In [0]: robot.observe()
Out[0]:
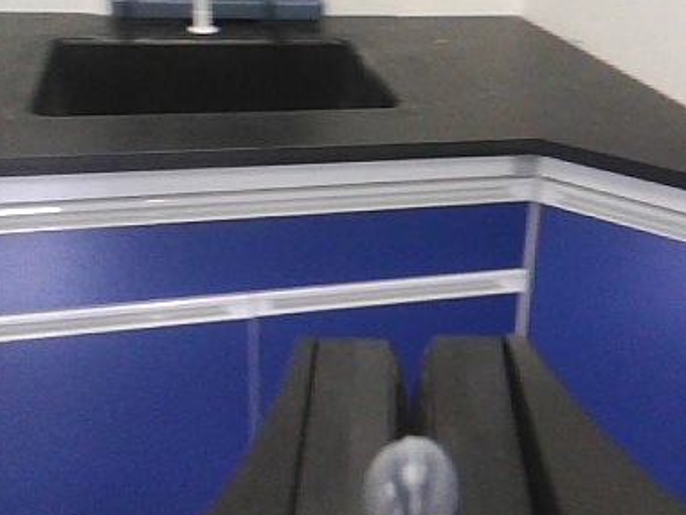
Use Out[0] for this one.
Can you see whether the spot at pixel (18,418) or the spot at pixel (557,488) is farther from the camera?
The spot at pixel (18,418).

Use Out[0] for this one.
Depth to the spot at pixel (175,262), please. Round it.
Approximately 113cm.

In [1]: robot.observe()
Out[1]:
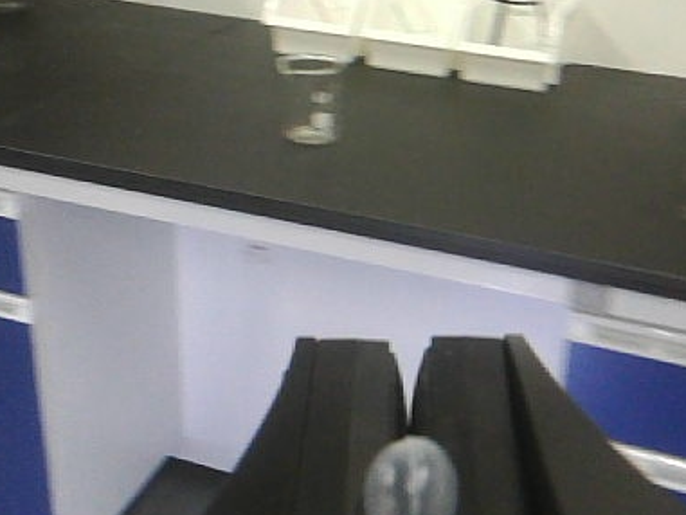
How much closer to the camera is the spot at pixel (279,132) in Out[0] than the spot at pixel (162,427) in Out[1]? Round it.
41cm.

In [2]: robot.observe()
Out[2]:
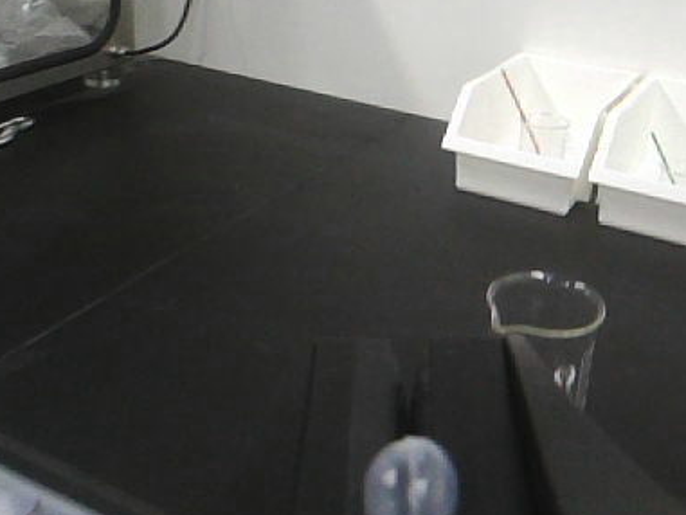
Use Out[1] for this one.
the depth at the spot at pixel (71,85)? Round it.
Approximately 124cm.

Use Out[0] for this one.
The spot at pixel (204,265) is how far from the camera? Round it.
Approximately 114cm.

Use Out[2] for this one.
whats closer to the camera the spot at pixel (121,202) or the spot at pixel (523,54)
The spot at pixel (121,202).

